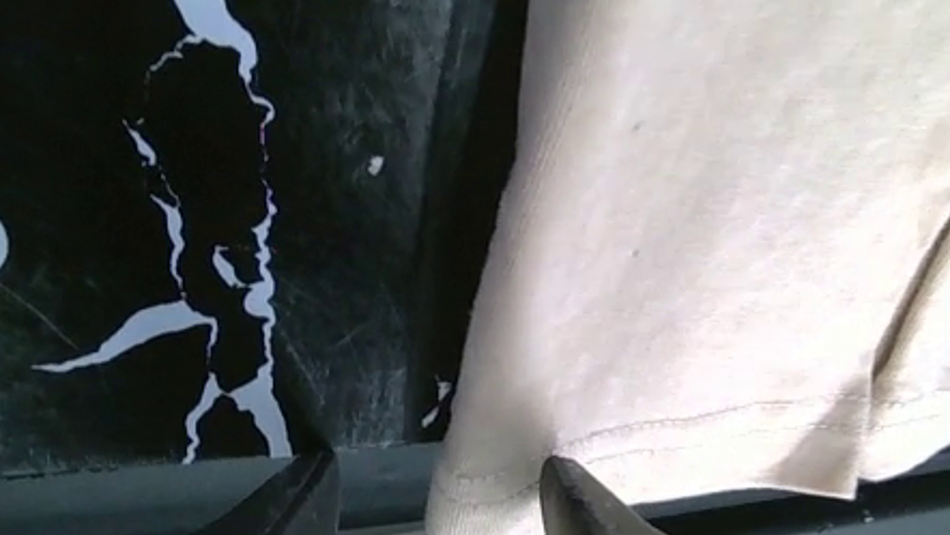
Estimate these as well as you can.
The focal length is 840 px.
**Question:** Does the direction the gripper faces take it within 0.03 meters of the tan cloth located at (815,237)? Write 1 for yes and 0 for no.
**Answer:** 0

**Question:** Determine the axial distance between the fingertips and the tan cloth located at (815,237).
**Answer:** Roughly 3.4 centimeters ahead of the tips.

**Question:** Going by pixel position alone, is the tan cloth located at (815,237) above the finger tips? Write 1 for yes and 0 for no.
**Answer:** 1.

